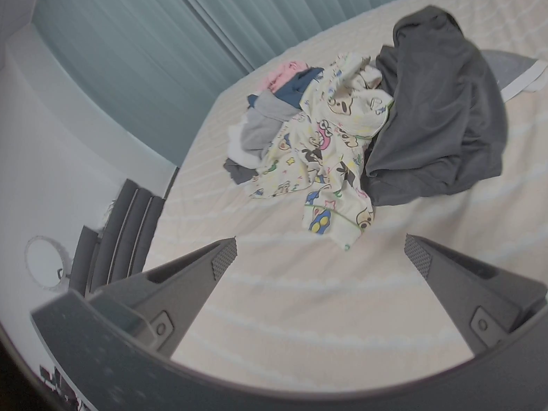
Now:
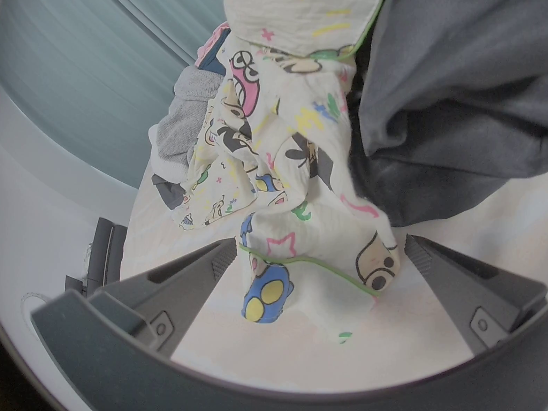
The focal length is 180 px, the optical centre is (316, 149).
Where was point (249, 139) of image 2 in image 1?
[319, 159]
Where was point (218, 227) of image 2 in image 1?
[282, 198]
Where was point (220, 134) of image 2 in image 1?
[303, 152]
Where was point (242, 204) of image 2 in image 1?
[302, 187]
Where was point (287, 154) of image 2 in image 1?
[337, 169]
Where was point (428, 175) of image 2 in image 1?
[388, 188]
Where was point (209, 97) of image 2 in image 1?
[285, 120]
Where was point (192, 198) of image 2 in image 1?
[260, 179]
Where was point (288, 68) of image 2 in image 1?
[347, 143]
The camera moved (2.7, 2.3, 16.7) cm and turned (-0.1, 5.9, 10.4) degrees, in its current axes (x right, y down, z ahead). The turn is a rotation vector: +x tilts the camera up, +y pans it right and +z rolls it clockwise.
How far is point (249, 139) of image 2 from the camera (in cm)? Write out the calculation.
In image 1: (319, 159)
Lens distortion: small
With the camera's turn undone = (319, 159) rotated by (0.1, -5.9, -10.4) degrees = (302, 160)
Disparity in x = 302 - 249 = 53 px
Pixels from centre = 302 - 316 = -14 px
Depth = (focal length · move right - pixels from centre · move ahead) / disparity = (180 · 2.7 - (-14) · 16.7) / 53 = (486 - (-233.8)) / 53 = 719.8 / 53 = 13.6 cm
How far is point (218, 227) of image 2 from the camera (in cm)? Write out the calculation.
In image 1: (282, 198)
Lens distortion: too large to triangulate
Depth by eye ≈ 17.6 cm
